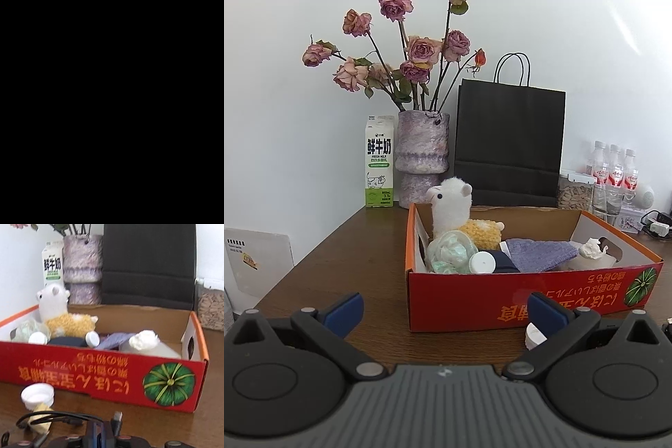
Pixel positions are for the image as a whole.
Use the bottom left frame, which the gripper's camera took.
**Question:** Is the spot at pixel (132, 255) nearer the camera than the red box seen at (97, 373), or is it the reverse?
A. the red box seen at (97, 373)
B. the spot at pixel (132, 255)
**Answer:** A

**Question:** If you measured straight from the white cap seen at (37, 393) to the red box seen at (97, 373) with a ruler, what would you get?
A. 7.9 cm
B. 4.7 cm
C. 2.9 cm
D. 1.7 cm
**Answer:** A

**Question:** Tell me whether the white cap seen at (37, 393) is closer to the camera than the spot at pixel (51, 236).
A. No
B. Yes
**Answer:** B

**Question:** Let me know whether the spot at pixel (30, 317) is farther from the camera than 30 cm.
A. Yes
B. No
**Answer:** A

